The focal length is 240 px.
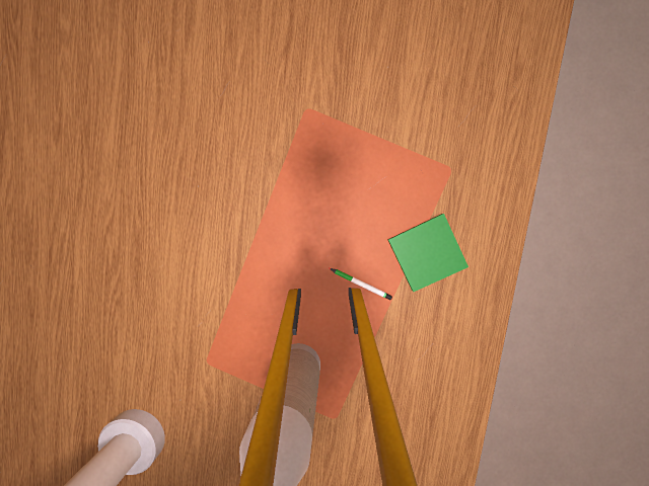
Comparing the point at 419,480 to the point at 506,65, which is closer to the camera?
the point at 506,65

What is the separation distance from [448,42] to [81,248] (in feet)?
1.932

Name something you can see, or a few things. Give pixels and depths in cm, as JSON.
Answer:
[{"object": "pen", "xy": [361, 284], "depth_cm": 33.4}, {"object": "tile", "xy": [428, 252], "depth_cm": 32.5}, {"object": "bottle", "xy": [293, 417], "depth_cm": 22.4}]

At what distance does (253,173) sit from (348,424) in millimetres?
394

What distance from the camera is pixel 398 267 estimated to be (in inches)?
13.26

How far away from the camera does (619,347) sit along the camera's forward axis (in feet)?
3.806

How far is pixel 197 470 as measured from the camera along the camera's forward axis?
38.2cm

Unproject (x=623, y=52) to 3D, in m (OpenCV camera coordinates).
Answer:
(1.301, -0.833, 1.056)

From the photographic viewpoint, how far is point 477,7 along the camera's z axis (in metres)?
0.307

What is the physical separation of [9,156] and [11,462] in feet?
1.616

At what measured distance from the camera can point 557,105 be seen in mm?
1087

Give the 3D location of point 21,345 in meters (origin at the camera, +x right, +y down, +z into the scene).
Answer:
(-0.474, 0.161, 0.380)

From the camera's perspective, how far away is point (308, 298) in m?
0.347

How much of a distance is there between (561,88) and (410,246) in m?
1.391

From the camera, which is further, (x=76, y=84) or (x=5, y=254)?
(x=5, y=254)

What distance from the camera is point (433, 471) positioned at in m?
0.362

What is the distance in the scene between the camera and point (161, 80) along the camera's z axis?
335mm

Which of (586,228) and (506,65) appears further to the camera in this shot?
(586,228)
